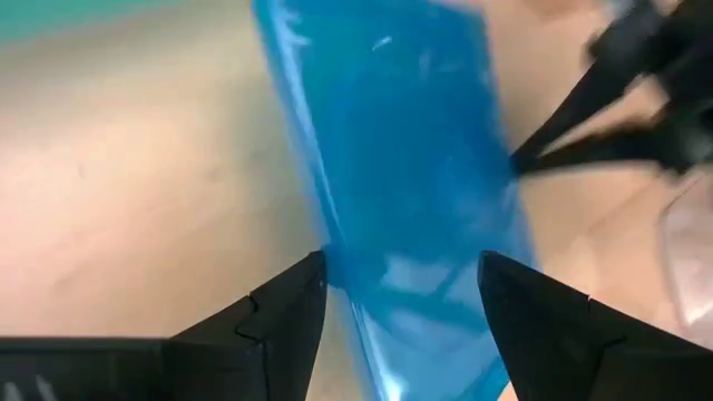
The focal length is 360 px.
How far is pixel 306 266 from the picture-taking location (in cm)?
9.1

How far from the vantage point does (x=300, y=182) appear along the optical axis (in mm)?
168

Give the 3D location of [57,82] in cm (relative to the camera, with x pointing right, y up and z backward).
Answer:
(-10.7, 4.3, -12.7)

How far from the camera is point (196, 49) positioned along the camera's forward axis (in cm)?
14.9

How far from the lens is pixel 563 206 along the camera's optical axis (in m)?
0.26

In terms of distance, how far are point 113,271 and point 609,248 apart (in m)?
0.33

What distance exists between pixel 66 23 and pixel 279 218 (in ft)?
0.34

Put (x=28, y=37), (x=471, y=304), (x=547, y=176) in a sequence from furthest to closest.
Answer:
(x=547, y=176) > (x=471, y=304) > (x=28, y=37)

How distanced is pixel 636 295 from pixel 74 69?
394mm

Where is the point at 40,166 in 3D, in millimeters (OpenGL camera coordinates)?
(-110, 13, -123)

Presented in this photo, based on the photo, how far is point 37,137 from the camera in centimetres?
12.3

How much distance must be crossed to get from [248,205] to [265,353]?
0.10 meters

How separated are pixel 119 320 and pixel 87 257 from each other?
2.5 cm

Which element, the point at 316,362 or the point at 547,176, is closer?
the point at 316,362

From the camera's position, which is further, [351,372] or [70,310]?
[351,372]

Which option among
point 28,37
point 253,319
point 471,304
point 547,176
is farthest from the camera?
point 547,176

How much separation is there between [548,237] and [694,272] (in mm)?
223

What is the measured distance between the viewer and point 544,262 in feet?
0.80

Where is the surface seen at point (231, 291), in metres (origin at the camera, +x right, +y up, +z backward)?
(-0.054, -0.036, -0.150)

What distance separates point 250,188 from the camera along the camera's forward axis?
157 mm

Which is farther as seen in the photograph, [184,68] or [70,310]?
[184,68]

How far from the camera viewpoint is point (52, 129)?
125 millimetres

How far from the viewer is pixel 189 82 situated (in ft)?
0.48
